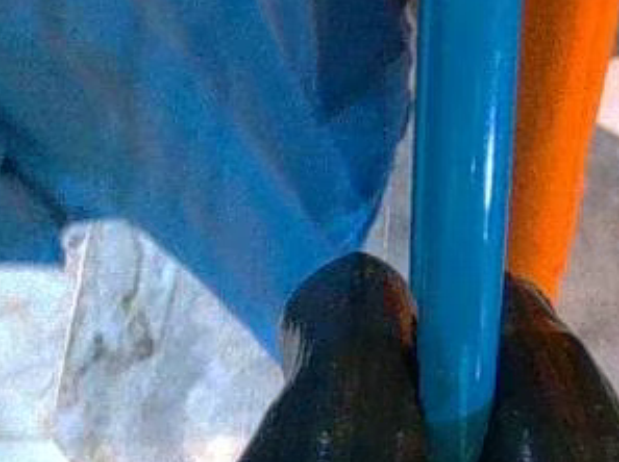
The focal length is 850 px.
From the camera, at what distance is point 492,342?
0.070 meters

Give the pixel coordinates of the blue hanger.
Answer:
(474, 103)

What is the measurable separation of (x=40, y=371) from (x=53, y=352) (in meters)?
0.022

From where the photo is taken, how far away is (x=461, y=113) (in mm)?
68

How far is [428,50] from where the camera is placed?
6.9 cm

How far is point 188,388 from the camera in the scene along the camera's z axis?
2.727 ft

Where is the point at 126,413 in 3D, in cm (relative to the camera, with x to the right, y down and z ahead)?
(-17.9, 17.9, 82.9)

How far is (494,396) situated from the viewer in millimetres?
70

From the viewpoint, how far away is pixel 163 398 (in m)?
0.829

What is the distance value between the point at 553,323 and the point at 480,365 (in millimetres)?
11

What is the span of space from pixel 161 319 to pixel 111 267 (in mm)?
80

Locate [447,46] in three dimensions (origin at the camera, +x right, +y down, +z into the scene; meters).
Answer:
(0.011, -0.015, 0.068)

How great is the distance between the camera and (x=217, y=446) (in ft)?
2.644

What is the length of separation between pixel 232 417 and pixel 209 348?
7.3 cm

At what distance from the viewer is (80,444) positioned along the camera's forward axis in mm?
823
